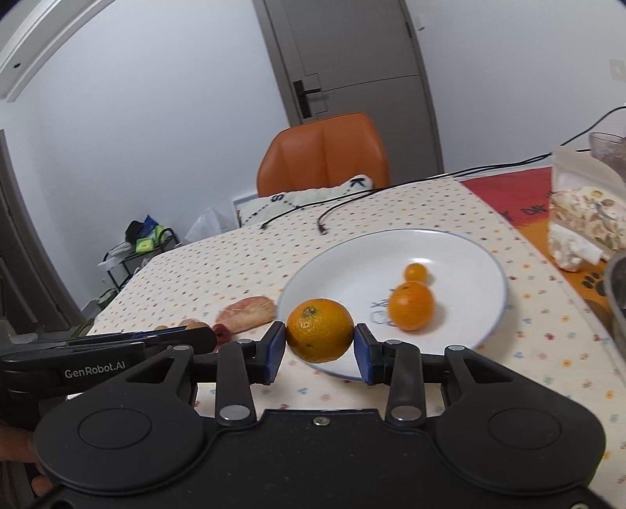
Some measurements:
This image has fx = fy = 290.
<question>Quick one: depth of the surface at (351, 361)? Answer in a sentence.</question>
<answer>The scene depth at the surface at (351, 361) is 22.8 cm.</answer>
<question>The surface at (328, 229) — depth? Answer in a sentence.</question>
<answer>The z-distance from the camera to the surface at (328, 229) is 48.9 cm.</answer>
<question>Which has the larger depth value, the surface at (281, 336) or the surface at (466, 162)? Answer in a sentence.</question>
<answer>Comparing the surface at (466, 162) and the surface at (281, 336), the more distant object is the surface at (466, 162).</answer>
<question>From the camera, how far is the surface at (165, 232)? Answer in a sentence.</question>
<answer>Seen from the camera, the surface at (165, 232) lies at a depth of 182.7 cm.</answer>
